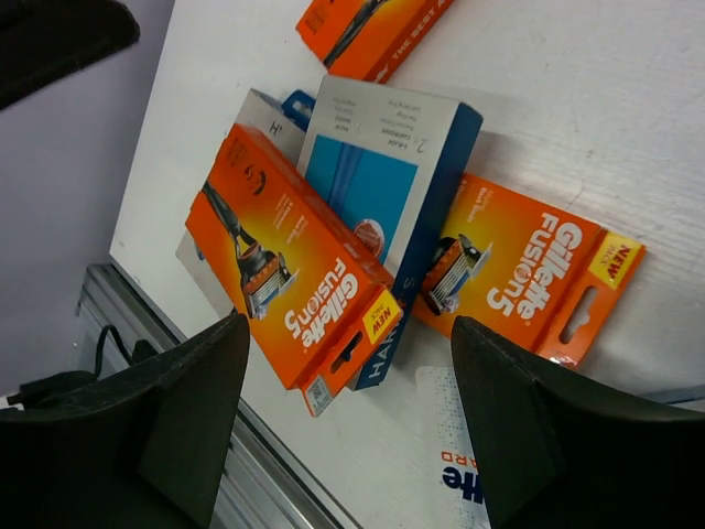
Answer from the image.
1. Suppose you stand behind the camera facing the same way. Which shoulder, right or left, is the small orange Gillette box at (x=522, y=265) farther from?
left
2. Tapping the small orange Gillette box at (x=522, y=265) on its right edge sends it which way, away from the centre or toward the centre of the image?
toward the centre
